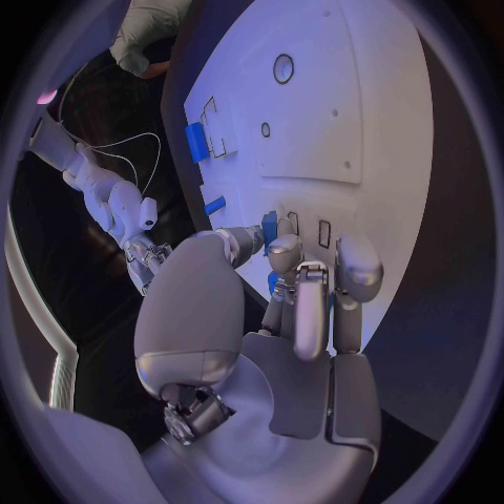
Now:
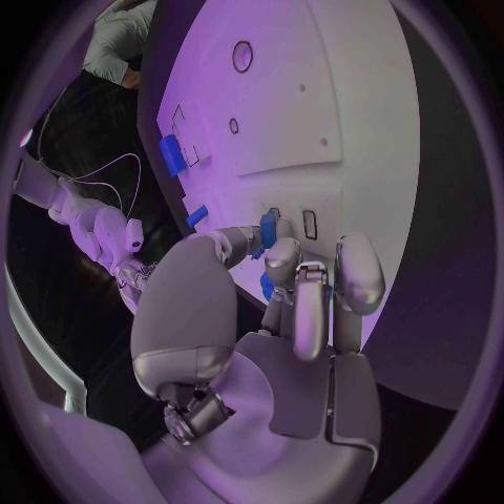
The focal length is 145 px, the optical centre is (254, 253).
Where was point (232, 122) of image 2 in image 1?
[264, 126]
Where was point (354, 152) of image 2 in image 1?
[371, 178]
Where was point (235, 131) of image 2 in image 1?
[266, 135]
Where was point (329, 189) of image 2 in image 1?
[345, 206]
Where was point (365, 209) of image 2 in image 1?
[375, 229]
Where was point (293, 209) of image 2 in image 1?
[311, 217]
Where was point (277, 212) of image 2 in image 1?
[295, 217]
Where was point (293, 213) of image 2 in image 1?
[310, 221]
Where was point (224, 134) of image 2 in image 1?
[254, 135]
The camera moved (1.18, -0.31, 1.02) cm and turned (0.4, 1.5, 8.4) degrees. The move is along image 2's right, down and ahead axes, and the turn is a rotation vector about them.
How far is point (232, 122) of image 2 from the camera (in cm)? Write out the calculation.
Match in image 1: (264, 126)
Lens distortion: too large to triangulate
Estimated depth ~ 10.7 cm
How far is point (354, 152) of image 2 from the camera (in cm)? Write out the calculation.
Match in image 1: (371, 178)
Lens distortion: too large to triangulate
Estimated depth ~ 6.7 cm
